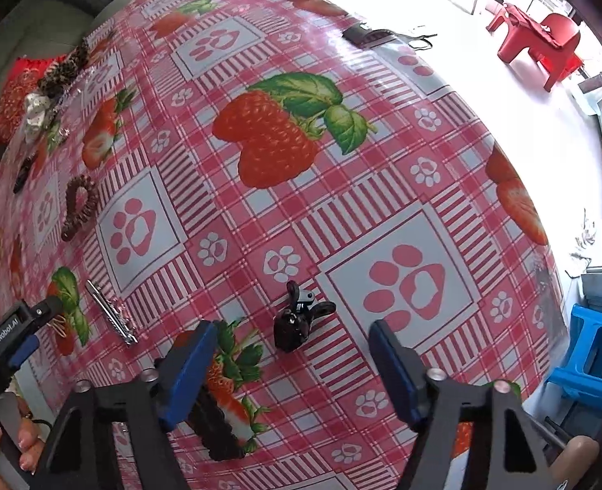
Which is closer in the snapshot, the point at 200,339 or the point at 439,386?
the point at 439,386

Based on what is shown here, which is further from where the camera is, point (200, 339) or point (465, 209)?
point (465, 209)

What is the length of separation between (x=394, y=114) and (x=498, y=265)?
4.42 inches

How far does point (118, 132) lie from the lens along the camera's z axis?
161 mm

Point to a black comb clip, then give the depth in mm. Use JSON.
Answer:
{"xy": [216, 427], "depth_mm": 118}

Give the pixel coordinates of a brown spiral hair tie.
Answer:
(80, 204)

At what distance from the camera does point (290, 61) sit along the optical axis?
0.15m

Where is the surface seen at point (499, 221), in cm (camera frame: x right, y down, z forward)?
(12.4, -1.7, 12.1)

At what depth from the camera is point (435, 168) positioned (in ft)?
0.42

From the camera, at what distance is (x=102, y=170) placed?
0.16m

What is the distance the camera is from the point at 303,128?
140 millimetres

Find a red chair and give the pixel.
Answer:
[540,40]

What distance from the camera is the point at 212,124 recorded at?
0.15 meters

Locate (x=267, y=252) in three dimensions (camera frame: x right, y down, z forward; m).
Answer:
(-0.018, 0.004, 0.134)

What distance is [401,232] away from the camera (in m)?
0.13

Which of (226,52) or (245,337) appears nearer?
(245,337)

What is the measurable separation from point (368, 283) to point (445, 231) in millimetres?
54

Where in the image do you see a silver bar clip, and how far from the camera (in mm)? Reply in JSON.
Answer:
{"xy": [110, 317], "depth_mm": 135}

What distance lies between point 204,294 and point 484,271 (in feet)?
0.54

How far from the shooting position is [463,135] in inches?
5.11

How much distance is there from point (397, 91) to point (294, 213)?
0.364ft
